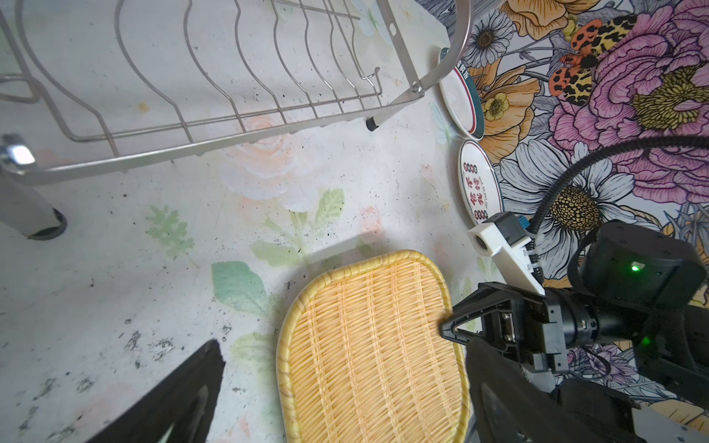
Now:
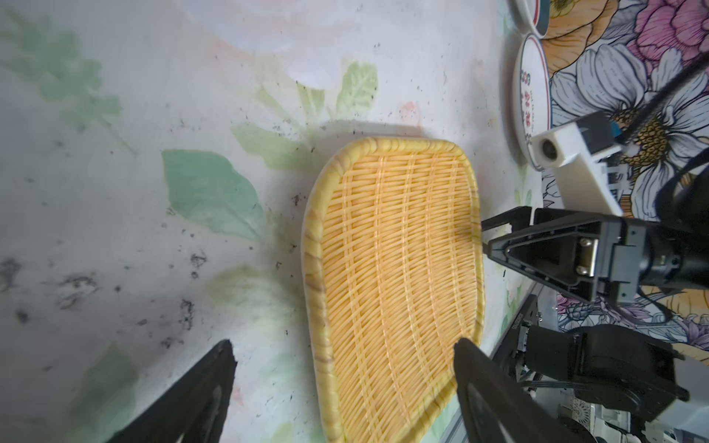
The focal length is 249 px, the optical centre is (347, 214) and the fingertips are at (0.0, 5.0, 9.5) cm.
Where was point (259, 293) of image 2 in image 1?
[262, 351]
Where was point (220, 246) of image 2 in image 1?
[240, 319]
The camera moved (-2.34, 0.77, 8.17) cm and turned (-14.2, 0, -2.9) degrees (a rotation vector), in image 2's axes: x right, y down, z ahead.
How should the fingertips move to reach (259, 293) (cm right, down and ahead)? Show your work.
Match in image 1: (262, 351)
Lens distortion: small, but non-square pixels can throw off triangulation
Depth by eye: about 12.7 cm
Right of the camera: about -4.5 cm
Down from the camera: about 3.8 cm
Offset = (right, down, depth) - fingertips = (-4.5, 3.8, 12.7) - (0.0, 5.0, 9.5) = (-4.5, -1.2, 3.2) cm
Would closing now pinch that exact spot? no
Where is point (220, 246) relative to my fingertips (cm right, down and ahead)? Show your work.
Match in image 1: (240, 319)
Lens distortion: small
Without the rotation = (240, 319) rotated by (14.2, 0, 2.9) degrees = (244, 247)
Shift in x = 244 - 220 = 24 px
Pixels from centre = 244 - 347 = -103 px
Depth = (focal length * move right - pixels from centre * move ahead) / shift = (249 * (-2.34) - (-103) * 8.17) / 24 = (-582.66 - (-841.51)) / 24 = 258.85 / 24 = 10.8 cm
Right of the camera = (x - centre x) * depth / focal length = (220 - 347) * 10.8 / 249 = -5.5 cm
Down from the camera = (y - centre y) * depth / focal length = (246 - 214) * 10.8 / 249 = 1.4 cm
Offset = (right, down, depth) - fingertips = (-5.5, 1.4, 10.8) - (0.0, 5.0, 9.5) = (-5.5, -3.6, 1.3) cm
Would closing now pinch that exact spot? no
